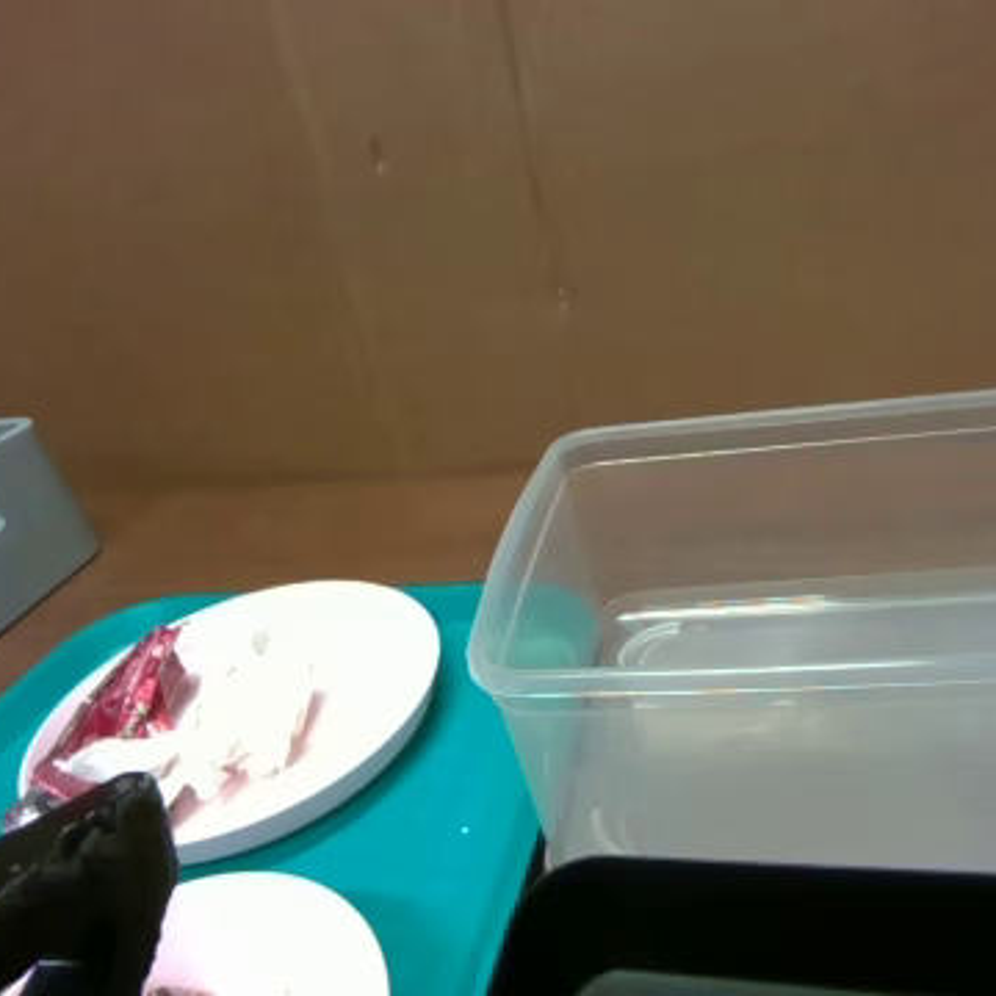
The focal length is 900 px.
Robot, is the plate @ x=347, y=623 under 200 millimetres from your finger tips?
no
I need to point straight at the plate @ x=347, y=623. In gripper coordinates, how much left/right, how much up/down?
left by 134 millimetres / down by 188 millimetres
